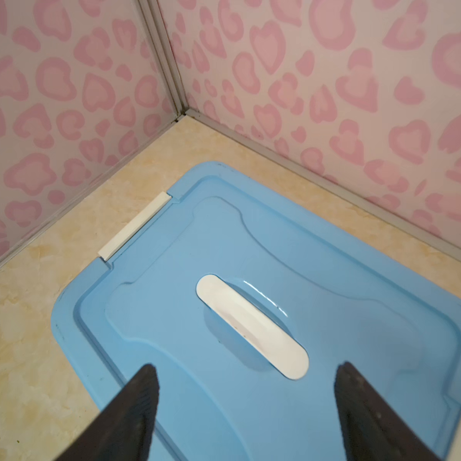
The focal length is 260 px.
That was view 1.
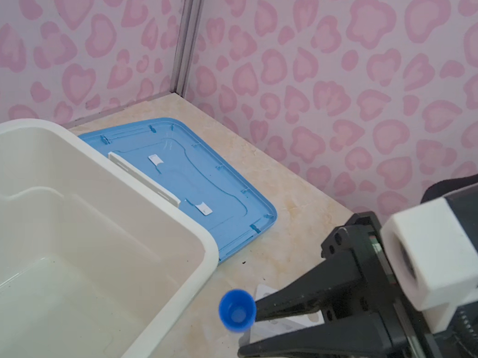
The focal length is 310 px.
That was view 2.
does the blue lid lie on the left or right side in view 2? left
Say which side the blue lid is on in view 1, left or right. right
